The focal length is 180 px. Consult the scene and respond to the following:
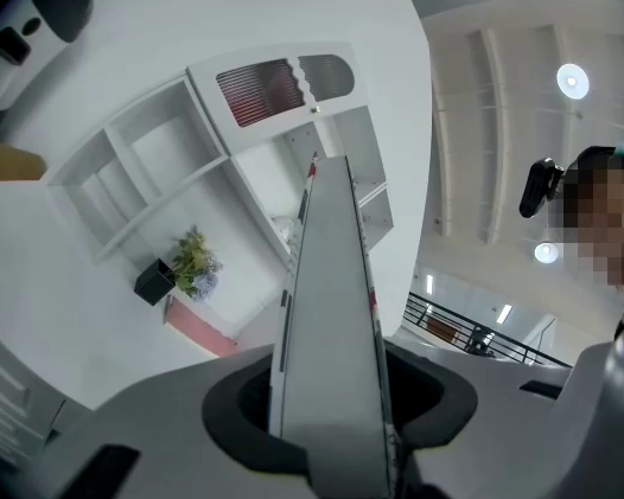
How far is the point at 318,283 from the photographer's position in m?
0.08

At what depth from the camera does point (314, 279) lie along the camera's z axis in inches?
3.27

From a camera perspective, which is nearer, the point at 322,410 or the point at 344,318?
the point at 322,410

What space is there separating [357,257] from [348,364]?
4.9 centimetres

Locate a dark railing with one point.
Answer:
[477, 336]

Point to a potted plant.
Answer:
(191, 262)

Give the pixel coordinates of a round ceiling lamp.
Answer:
[571,77]

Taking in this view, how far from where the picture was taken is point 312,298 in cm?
7.7

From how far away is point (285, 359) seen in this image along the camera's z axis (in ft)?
0.20

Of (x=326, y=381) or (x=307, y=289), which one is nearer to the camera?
(x=326, y=381)

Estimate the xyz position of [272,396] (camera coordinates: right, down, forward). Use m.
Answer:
(-0.016, 0.053, 0.054)

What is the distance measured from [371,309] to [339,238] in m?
0.04

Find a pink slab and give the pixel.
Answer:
(198, 322)

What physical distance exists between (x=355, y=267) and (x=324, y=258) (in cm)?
1.6

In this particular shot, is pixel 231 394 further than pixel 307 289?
No

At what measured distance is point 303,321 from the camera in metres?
0.07

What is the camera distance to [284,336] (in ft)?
0.22

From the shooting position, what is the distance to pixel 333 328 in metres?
0.07

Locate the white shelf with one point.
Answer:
[151,168]

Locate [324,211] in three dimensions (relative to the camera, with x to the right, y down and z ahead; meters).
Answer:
(0.007, -0.023, 0.106)

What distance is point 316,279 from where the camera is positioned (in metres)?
0.08
